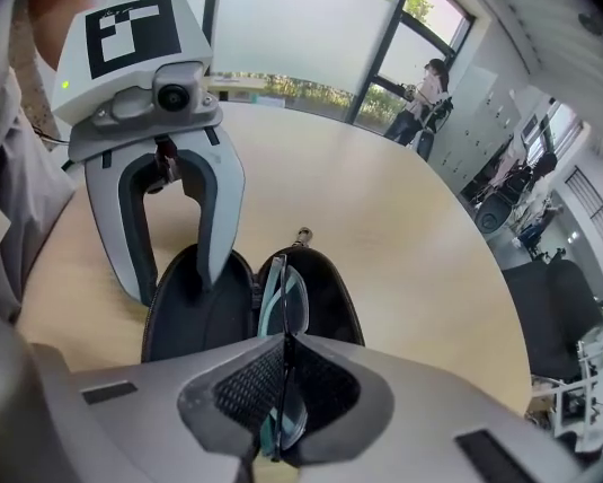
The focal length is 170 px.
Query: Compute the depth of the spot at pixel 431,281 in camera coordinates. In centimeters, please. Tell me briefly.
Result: The spot at pixel 431,281 sits 22.8cm from the camera.
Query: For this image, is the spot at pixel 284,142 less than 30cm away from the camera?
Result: No.
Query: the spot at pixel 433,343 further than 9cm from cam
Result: Yes.
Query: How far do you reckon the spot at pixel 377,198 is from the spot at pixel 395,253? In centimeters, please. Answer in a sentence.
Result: In the real scene, the spot at pixel 377,198 and the spot at pixel 395,253 are separated by 12.6cm, point to point.
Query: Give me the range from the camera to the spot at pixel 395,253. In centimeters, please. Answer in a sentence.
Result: From where the picture was taken, the spot at pixel 395,253 is about 24.0cm away.
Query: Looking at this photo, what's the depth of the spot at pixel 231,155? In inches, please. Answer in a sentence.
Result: From the viewpoint of this photo, the spot at pixel 231,155 is 4.3in away.
